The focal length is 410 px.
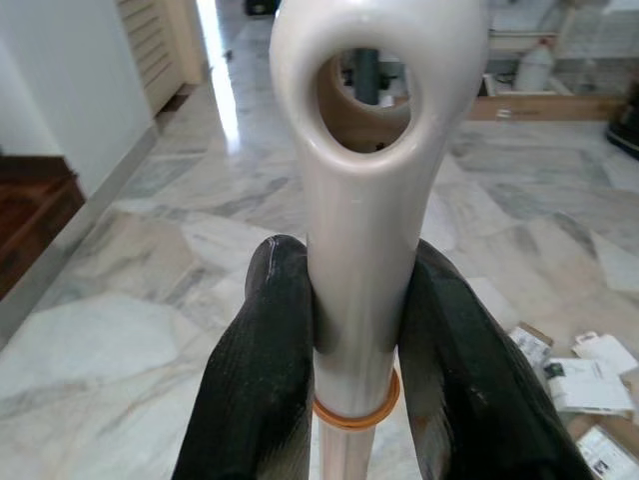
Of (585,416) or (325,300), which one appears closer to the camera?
(325,300)

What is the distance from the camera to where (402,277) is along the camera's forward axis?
76mm

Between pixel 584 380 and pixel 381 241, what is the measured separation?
3.324ft

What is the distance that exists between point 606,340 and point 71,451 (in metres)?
1.218

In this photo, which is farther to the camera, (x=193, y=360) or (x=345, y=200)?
(x=193, y=360)

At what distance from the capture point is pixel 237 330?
0.065m

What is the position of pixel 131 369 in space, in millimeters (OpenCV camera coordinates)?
(-455, 310, 959)

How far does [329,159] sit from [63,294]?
1.323 metres

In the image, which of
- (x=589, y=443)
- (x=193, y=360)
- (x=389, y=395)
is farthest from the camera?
(x=193, y=360)

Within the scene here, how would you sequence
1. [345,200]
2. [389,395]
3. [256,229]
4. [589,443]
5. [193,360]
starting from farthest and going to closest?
[256,229] > [193,360] > [589,443] > [389,395] > [345,200]

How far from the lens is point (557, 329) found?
3.339ft

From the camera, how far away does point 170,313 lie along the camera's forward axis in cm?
108.5

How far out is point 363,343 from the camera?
0.085 meters

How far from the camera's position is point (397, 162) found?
0.195 ft

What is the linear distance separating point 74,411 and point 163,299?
0.332 m

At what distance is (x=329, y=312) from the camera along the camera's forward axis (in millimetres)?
81

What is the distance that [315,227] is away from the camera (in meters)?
0.071

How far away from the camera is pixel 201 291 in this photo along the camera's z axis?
3.754 ft

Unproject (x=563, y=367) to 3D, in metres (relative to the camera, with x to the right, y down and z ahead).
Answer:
(0.528, 0.285, 0.895)

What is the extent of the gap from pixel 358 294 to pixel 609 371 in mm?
1046

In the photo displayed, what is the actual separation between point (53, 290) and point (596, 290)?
1518 mm

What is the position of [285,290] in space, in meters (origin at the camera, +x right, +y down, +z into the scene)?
(-0.007, 0.009, 0.073)

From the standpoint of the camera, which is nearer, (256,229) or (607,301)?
(607,301)
